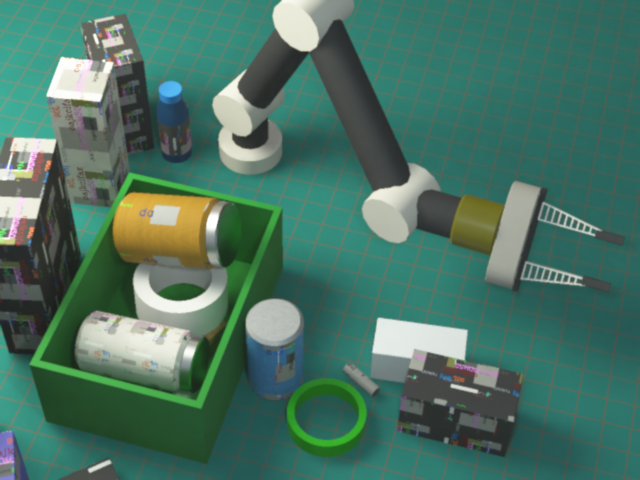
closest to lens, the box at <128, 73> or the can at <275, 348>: The can.
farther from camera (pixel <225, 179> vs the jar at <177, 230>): Pixel <225, 179>.
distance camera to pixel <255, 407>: 4.9 feet.
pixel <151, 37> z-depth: 6.2 feet.
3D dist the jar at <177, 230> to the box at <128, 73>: 1.0 feet.
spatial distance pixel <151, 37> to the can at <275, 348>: 2.3 feet.
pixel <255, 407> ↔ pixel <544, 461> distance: 1.1 feet.
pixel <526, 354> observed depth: 5.0 feet.
